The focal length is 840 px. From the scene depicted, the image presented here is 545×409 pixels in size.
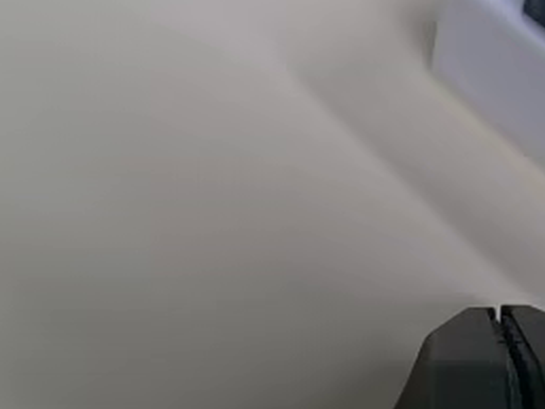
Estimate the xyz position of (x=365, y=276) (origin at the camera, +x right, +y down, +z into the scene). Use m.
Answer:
(0.013, 0.010, 0.114)

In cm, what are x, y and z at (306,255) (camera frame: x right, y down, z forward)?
(0.5, 0.7, 11.7)

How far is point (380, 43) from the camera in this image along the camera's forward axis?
5.59 inches

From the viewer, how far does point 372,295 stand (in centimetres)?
11.2

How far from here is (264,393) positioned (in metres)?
0.102

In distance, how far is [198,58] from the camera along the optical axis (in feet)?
0.463

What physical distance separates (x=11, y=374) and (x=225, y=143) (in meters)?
0.045

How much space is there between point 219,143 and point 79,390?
44 mm

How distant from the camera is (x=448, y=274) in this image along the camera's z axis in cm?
11.4

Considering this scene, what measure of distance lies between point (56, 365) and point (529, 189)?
0.070 metres

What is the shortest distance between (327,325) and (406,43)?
0.056 m

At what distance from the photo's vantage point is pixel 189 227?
120 millimetres

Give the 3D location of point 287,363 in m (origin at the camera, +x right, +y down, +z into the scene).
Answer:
(0.002, 0.020, 0.105)

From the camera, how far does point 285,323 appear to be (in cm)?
10.9

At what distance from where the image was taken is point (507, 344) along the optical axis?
78 mm

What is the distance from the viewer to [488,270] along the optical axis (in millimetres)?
114
